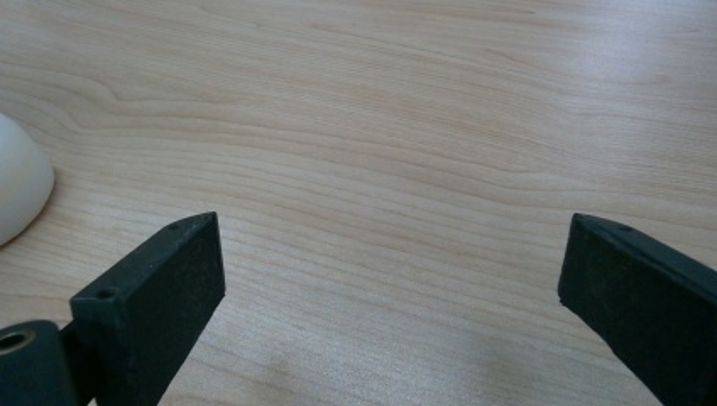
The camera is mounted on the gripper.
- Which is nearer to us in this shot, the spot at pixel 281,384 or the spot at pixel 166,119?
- The spot at pixel 281,384, it seems.
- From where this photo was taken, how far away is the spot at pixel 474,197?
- About 15.5 cm from the camera.
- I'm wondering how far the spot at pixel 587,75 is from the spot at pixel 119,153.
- 25.0 cm
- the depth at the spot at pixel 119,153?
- Roughly 17.7 cm from the viewpoint.
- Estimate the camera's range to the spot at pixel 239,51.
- Maybe 23.0 cm.
